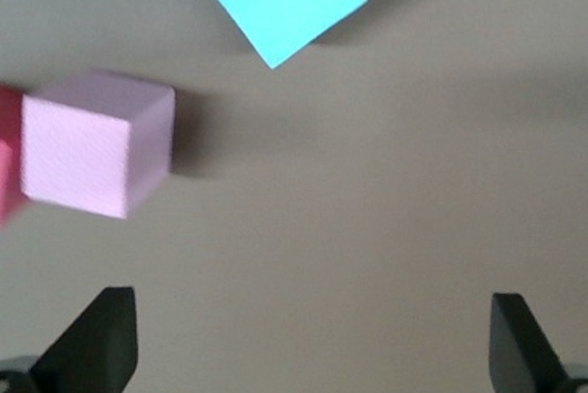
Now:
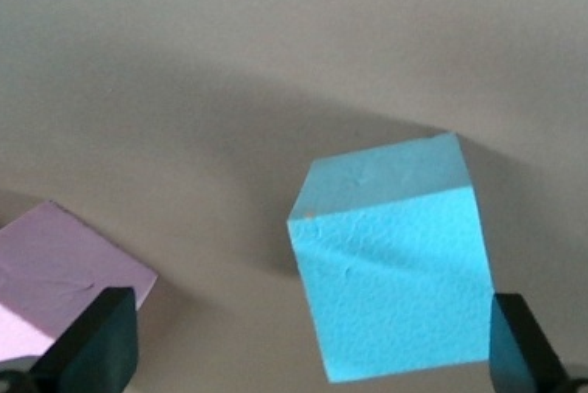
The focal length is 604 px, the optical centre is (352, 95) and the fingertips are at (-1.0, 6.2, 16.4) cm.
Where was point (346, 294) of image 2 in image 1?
[250, 2]
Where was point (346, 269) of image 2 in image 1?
out of view
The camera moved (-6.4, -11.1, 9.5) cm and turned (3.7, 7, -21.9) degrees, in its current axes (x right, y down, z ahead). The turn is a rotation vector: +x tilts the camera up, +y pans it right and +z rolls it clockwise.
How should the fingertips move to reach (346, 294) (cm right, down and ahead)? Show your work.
Match in image 1: (250, 2)
Lens distortion: small
Corrected for the turn = (250, 2) rotated by (-3.7, -7, 21.9) degrees = (211, -7)
Disparity in y = -7 − 294 = -301 px
Pixels from centre = -7 − 95 = -102 px
Depth = (focal length × move down − pixels from centre × move ahead) / disparity = (604 × (-11.1) − (-102) × 9.5) / (-301) = (-6704.4 − (-969)) / (-301) = -5735.4 / (-301) = 19.1 cm
Right of the camera = (x − centre x) × depth / focal length = (346 − 352) × 19.1 / 604 = -0.2 cm
Down from the camera = (y − centre y) × depth / focal length = (294 − 95) × 19.1 / 604 = 6.3 cm
From the fingertips = (right, down, depth) − fingertips = (-0.2, 6.3, 19.1) − (-1.0, 6.2, 16.4) = (0.8, 0.1, 2.7) cm
If I closed now, would that point be between the fingertips? no
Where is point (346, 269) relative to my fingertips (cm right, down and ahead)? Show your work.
Match in image 1: out of view, so can't triangulate
Estimated depth ≈ 18.9 cm
Right of the camera = (x − centre x) × depth / focal length = (346 − 352) × 18.9 / 604 = -0.2 cm
Down from the camera = (y − centre y) × depth / focal length = (269 − 95) × 18.9 / 604 = 5.4 cm
From the fingertips = (right, down, depth) − fingertips = (-0.2, 5.4, 18.9) − (-1.0, 6.2, 16.4) = (0.8, -0.8, 2.5) cm
If I closed now, would that point be between the fingertips? no
